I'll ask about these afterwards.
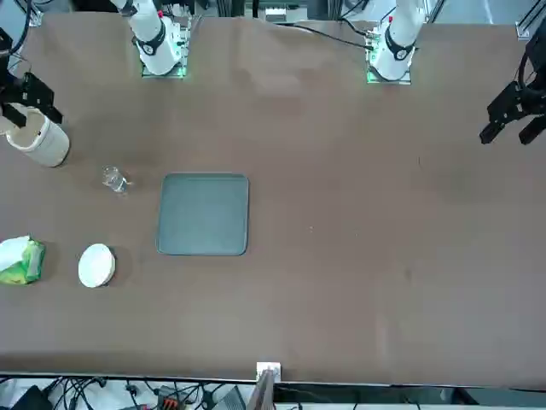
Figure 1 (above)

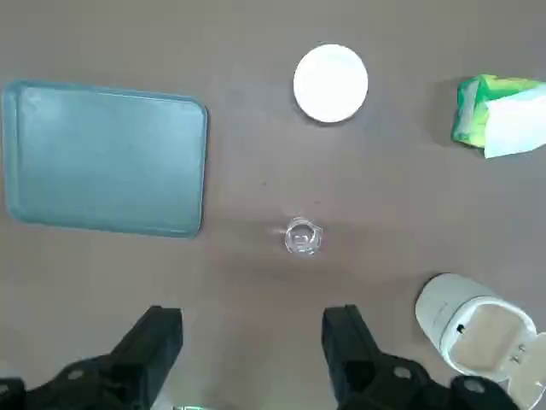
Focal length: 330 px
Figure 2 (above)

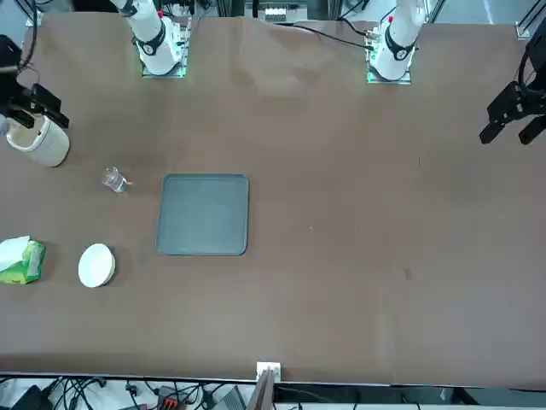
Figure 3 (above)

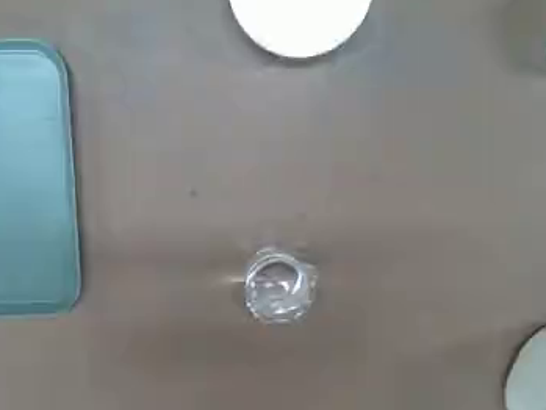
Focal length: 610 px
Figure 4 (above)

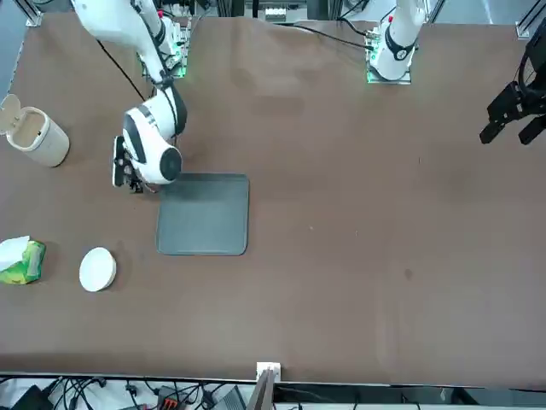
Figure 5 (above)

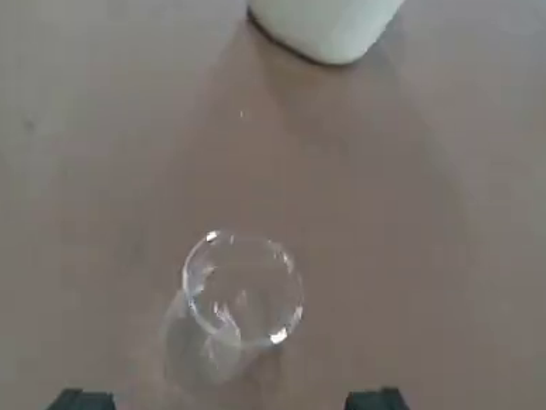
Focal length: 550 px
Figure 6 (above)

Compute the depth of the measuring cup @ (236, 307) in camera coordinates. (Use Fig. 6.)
Its depth is about 0.324 meters.
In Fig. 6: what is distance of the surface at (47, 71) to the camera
That's 0.374 meters.
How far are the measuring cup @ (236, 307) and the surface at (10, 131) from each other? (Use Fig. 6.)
Around 0.177 meters.
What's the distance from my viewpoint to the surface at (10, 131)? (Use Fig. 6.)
It's roughly 0.336 meters from the lens.
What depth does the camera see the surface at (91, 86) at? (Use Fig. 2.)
I'd say 0.570 meters.
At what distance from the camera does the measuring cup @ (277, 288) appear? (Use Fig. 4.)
Estimated at 0.586 meters.
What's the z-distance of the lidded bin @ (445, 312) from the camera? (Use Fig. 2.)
Looks like 0.531 meters.
